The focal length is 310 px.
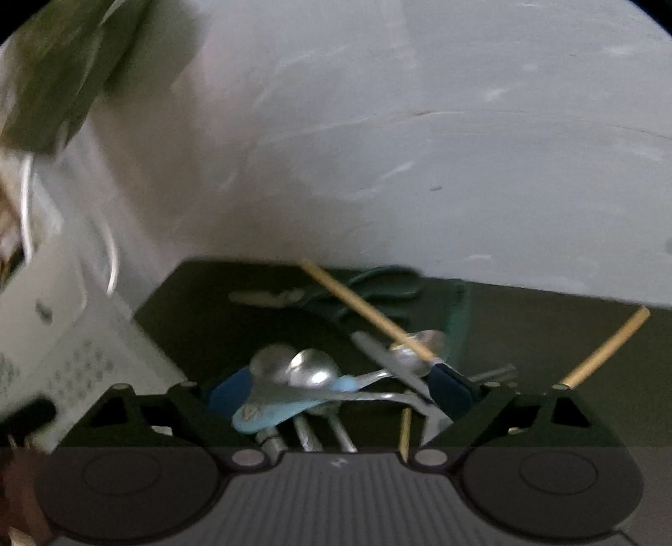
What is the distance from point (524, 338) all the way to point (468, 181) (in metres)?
0.112

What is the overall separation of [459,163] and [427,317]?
0.365 feet

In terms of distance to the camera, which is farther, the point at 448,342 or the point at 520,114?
the point at 448,342

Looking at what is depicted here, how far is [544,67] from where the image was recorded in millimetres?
107

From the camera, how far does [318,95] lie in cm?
18.3

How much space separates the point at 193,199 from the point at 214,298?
120 millimetres

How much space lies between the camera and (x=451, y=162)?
18.0cm

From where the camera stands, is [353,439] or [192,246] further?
[192,246]

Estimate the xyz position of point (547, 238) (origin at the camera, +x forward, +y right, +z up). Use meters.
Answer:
(0.180, 0.145, 0.038)

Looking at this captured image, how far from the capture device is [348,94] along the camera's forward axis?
17.4 cm

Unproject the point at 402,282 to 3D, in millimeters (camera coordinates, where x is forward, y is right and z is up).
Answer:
(255, 53, 9)

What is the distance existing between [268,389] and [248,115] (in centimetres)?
21.0

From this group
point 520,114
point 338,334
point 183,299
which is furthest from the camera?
point 183,299

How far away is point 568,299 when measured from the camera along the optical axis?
194 millimetres

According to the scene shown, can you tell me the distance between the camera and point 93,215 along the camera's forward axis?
0.457 m

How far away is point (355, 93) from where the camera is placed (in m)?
0.172

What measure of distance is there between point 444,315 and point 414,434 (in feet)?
0.302

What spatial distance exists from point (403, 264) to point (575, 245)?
5.66 inches

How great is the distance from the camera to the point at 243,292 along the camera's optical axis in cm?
32.2

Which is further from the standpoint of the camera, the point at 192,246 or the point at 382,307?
the point at 192,246

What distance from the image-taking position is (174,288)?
1.235 feet

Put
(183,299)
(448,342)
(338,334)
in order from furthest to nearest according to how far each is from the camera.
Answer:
(183,299) > (338,334) > (448,342)

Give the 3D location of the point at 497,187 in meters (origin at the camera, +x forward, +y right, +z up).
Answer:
(0.176, 0.103, 0.068)
